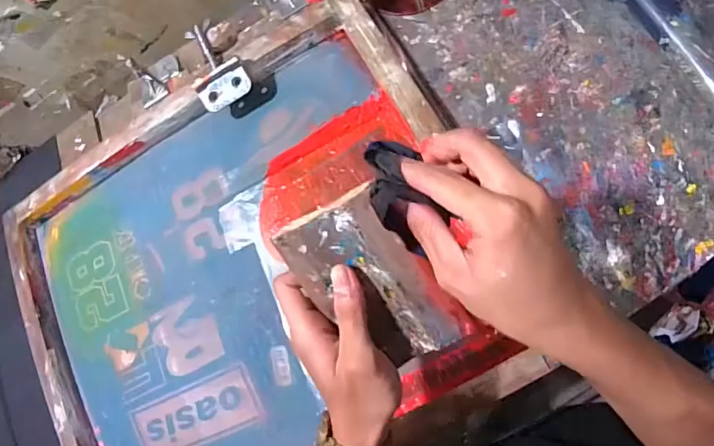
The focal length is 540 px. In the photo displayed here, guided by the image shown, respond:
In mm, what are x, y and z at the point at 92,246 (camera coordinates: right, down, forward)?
(-336, 37, 623)

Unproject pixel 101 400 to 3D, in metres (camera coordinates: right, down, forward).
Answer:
(-0.309, 0.224, 0.576)

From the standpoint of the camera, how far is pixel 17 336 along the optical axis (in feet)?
2.04

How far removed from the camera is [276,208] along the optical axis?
563 millimetres

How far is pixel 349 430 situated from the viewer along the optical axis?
351 mm

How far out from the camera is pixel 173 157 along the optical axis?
0.62m

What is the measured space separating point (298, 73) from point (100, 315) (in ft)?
1.26

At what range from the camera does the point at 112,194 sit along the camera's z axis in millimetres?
632

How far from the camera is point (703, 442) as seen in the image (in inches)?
11.96

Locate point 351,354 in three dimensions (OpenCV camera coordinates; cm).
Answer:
(-0.3, 8.4, 33.3)

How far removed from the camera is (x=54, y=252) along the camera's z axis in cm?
63.9

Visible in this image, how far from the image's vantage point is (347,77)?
0.58 metres

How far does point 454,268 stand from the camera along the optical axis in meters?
0.30
